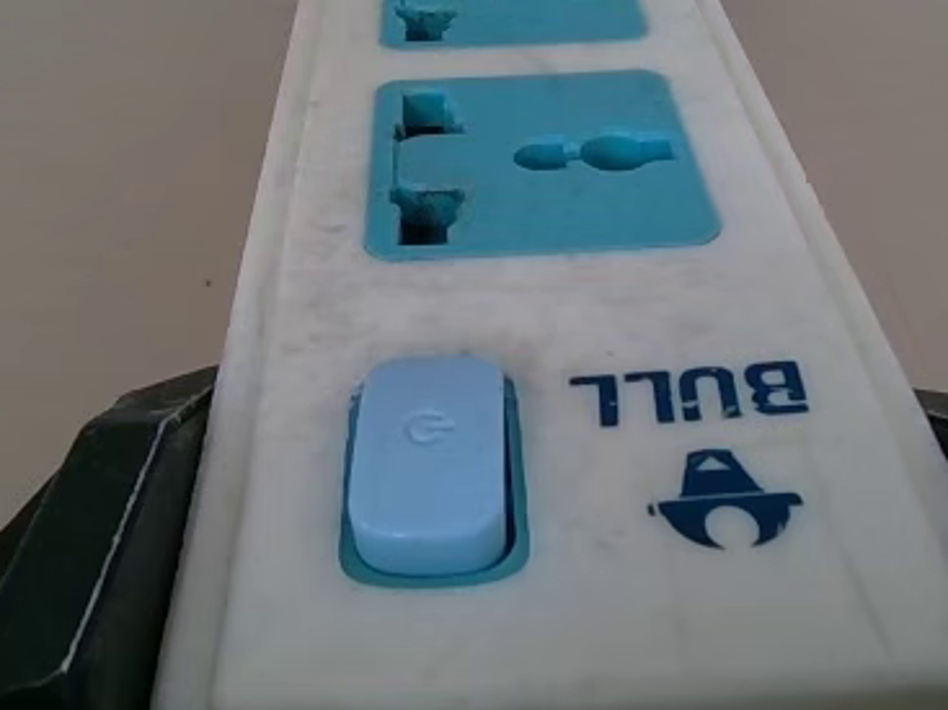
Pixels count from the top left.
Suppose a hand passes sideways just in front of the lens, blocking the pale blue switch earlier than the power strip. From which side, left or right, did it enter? Left.
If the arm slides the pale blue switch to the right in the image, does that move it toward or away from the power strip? Toward.
